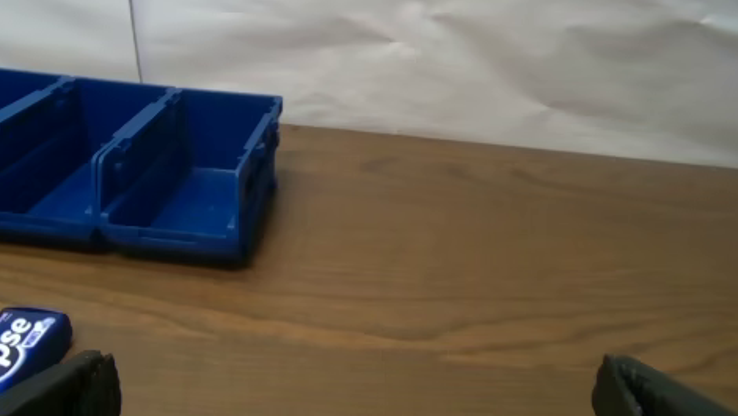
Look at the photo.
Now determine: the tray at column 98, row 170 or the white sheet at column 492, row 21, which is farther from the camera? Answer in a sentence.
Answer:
Between the tray at column 98, row 170 and the white sheet at column 492, row 21, the greater distance from the camera belongs to the white sheet.
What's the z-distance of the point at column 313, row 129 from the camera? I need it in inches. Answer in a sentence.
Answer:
Looking through the camera, the point at column 313, row 129 is about 23.7 in away.
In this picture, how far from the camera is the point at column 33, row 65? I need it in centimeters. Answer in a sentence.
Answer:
From the viewpoint of this photo, the point at column 33, row 65 is 58.2 cm away.
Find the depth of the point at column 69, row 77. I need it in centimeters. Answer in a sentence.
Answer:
Looking through the camera, the point at column 69, row 77 is about 45.3 cm away.
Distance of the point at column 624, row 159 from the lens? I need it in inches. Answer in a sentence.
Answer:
The depth of the point at column 624, row 159 is 24.0 in.
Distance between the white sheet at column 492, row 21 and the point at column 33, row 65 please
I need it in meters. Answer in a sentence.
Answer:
The distance from the white sheet at column 492, row 21 to the point at column 33, row 65 is 0.519 m.
